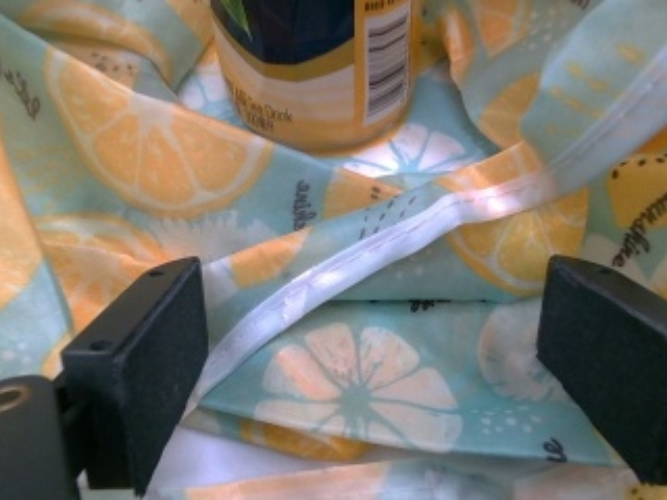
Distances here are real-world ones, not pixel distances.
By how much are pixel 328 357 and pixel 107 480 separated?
0.158 ft

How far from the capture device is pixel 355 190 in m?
0.119

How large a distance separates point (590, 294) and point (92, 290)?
10.2 cm

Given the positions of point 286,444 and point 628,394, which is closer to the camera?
point 628,394

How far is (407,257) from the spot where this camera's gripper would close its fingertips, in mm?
11

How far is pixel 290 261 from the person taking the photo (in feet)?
0.328

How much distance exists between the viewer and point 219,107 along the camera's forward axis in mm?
147

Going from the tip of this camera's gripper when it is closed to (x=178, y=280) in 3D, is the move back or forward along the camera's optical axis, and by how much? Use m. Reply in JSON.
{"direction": "back", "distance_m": 0.031}

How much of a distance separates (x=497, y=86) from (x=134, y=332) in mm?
115

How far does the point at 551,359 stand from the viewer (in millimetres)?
83

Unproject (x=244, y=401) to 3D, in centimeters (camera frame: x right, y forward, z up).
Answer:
(-1.9, 9.5, -3.2)

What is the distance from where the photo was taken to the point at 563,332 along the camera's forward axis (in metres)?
0.080

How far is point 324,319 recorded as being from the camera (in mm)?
99

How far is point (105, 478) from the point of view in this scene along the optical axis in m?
0.062

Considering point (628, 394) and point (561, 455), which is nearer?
point (628, 394)

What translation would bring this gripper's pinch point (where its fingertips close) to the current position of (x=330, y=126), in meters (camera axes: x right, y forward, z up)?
(-0.009, 0.015, 0.041)

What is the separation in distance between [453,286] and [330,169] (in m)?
0.043

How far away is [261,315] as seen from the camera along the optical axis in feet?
0.317

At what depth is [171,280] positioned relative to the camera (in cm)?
8.1

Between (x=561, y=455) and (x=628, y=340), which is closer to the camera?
(x=628, y=340)

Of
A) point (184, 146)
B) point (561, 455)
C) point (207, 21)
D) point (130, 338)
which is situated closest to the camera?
point (130, 338)

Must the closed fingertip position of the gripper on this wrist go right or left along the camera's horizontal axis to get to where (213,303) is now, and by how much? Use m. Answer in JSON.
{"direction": "left", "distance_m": 0.035}

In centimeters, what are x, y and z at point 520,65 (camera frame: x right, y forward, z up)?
(5.1, 12.3, 5.0)

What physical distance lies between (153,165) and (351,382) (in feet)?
0.249

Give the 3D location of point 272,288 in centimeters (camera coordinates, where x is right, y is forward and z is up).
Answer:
(-1.3, 9.9, -0.8)

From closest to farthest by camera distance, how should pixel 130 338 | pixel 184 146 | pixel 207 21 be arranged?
pixel 130 338, pixel 184 146, pixel 207 21

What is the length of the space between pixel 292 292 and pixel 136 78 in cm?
8.7
